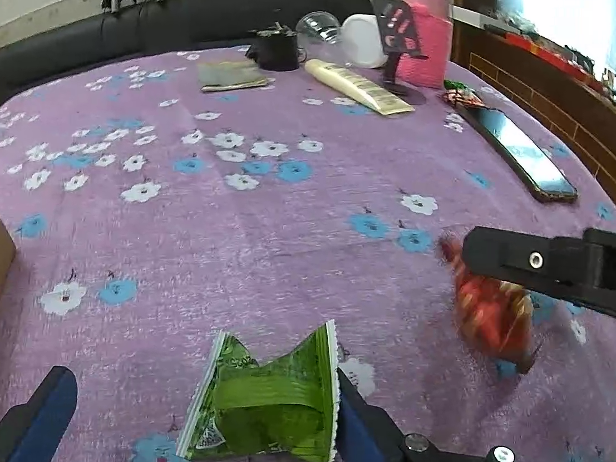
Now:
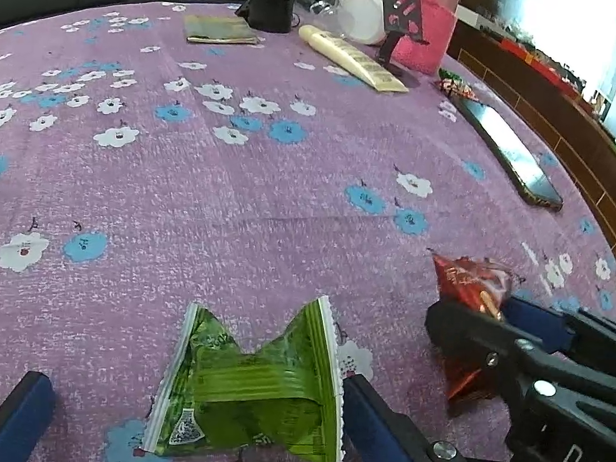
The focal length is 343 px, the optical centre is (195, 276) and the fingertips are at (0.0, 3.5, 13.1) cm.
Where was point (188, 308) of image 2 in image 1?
[214, 337]
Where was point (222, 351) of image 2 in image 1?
[242, 370]
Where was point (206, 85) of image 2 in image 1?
[219, 135]
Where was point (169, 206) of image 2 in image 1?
[189, 251]
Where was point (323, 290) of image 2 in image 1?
[327, 314]
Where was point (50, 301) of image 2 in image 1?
[88, 338]
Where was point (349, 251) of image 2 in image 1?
[352, 276]
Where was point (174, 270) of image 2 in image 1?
[194, 307]
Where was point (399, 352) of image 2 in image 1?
[402, 365]
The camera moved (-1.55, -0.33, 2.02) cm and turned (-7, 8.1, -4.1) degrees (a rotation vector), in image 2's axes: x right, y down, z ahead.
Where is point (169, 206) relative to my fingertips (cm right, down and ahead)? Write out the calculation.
In image 1: (189, 251)
Lens distortion: small
With the camera's turn undone = (189, 251) rotated by (7, -8.1, 4.1) degrees = (143, 206)
Disparity in x = 143 − 169 = -26 px
Pixels from centre = 143 − 195 = -52 px
Depth = (focal length × move right − pixels from centre × move ahead) ÷ disparity = (343 × (-1.55) − (-52) × 2.02) ÷ (-26) = (-531.65 − (-105.04)) ÷ (-26) = -426.61 ÷ (-26) = 16.4 cm
Right of the camera = (x − centre x) × depth ÷ focal length = (169 − 195) × 16.4 ÷ 343 = -1.2 cm
Down from the camera = (y − centre y) × depth ÷ focal length = (206 − 276) × 16.4 ÷ 343 = -3.3 cm
Offset = (right, down, depth) − fingertips = (-1.2, -3.3, 16.4) − (0.0, 3.5, 13.1) = (-1.2, -6.8, 3.3) cm
Would the fingertips close on that exact spot? no
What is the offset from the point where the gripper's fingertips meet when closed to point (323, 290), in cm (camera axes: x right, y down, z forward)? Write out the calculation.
In image 1: (327, 314)
Lens distortion: small
With the camera's turn undone = (327, 314) rotated by (7, -8.1, 4.1) degrees = (272, 278)
Disparity in x = 272 − 323 = -51 px
Pixels from centre = 272 − 195 = 77 px
Depth = (focal length × move right − pixels from centre × move ahead) ÷ disparity = (343 × (-1.55) − 77 × 2.02) ÷ (-51) = (-531.65 − 155.54) ÷ (-51) = -687.19 ÷ (-51) = 13.5 cm
Right of the camera ≈ 5.3 cm
Down from the camera ≈ 0.6 cm
Offset = (right, down, depth) − fingertips = (5.3, 0.6, 13.5) − (0.0, 3.5, 13.1) = (5.3, -2.9, 0.4) cm
Would the fingertips close on that exact spot? no
